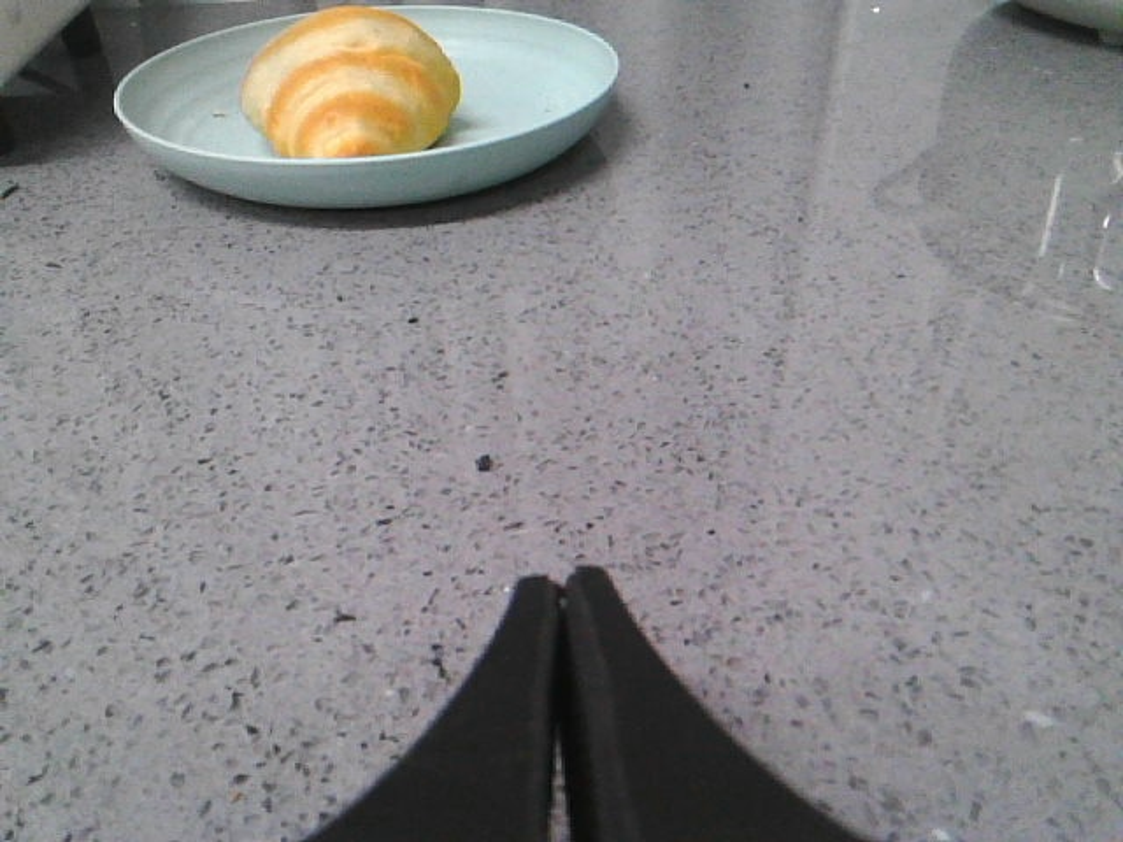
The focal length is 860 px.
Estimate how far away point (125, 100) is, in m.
0.342
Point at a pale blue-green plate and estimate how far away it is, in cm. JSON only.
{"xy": [529, 90], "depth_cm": 40.2}
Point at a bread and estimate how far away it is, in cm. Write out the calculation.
Position in the image: (351, 83)
Edge pixels: (243, 90), (459, 73)
Size in the image = sqrt((459 - 243)^2 + (90 - 73)^2) = 217 px
True size ≈ 8.4 cm
Distance from the camera = focal length * true size / size in the image = 860 * 8.4 / 217 = 33.3 cm
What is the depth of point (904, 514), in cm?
18.9
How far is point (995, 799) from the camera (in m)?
0.139
